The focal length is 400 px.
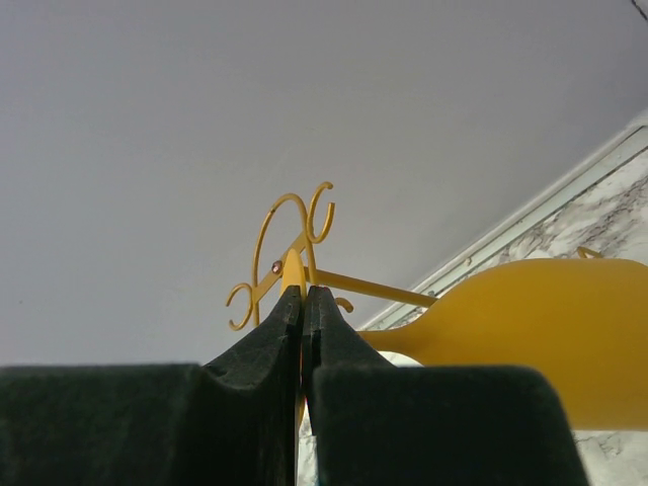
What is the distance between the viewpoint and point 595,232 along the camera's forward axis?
1.355 feet

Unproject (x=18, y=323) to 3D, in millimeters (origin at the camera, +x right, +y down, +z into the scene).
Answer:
(-430, 110, 551)

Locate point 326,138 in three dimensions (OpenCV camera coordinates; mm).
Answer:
(1, -102, 382)

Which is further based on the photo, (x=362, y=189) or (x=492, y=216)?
(x=492, y=216)

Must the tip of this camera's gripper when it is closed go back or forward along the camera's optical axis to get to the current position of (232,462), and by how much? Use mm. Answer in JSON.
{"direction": "back", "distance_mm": 108}

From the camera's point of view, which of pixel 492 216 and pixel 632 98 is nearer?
pixel 632 98

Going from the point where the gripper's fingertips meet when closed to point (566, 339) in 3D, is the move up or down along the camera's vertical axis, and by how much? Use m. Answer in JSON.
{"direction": "down", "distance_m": 0.019}

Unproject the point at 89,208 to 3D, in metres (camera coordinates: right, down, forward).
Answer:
(-0.243, -0.038, 0.406)

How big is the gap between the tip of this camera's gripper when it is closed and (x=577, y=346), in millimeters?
106

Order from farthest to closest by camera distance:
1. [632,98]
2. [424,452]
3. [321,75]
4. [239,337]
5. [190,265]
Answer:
[239,337], [190,265], [632,98], [321,75], [424,452]

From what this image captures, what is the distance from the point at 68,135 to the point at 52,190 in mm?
75

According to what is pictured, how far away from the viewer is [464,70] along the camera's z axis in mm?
346

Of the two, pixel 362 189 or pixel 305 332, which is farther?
pixel 362 189

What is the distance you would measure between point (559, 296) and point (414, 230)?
355mm

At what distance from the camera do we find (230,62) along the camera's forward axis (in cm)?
31.0

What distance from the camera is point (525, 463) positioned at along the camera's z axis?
0.097 feet

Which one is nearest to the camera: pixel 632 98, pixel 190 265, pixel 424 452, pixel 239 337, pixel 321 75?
pixel 424 452

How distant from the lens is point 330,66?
0.33m

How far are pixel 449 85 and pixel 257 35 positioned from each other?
0.17m

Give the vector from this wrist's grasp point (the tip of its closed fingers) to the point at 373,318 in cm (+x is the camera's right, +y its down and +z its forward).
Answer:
(8.7, 10.7, 53.2)

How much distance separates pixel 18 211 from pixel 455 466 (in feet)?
1.59

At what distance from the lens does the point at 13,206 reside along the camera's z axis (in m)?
0.39

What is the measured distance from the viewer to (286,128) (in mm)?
366

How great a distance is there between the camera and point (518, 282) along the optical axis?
0.17 meters

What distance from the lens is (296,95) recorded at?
0.34 meters

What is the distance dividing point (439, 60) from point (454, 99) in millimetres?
45

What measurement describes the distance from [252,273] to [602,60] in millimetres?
442
